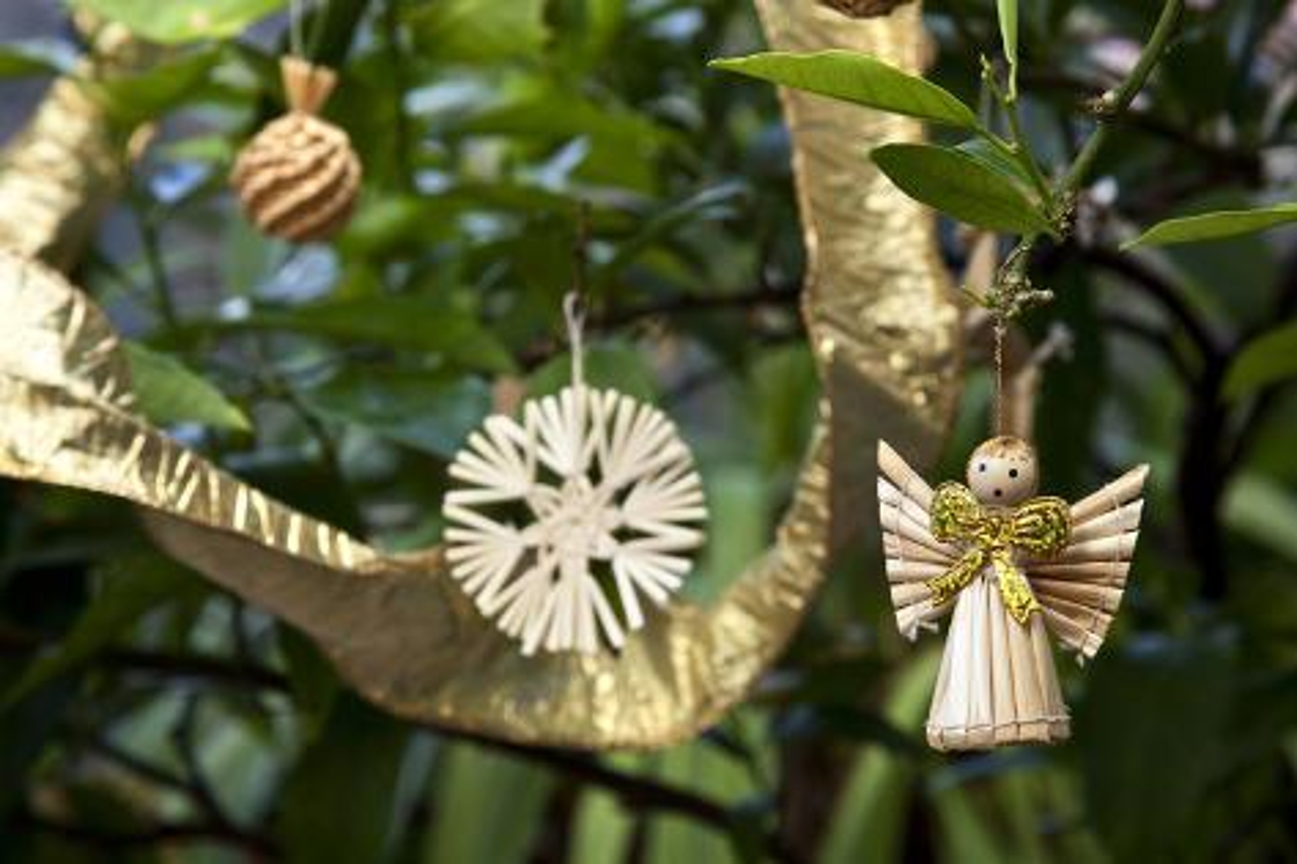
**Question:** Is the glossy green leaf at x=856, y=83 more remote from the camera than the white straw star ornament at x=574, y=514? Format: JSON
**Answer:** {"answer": false}

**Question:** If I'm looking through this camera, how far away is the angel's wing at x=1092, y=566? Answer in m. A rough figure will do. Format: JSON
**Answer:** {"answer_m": 0.70}

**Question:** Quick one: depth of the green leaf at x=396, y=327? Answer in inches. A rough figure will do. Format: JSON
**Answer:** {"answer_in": 38}

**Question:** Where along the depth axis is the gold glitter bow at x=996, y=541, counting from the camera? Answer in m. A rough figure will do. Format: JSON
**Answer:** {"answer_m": 0.69}

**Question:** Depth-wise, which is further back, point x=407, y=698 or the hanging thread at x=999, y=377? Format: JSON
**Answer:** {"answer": "point x=407, y=698"}

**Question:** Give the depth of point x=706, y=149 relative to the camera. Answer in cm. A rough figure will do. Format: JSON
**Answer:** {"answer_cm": 114}

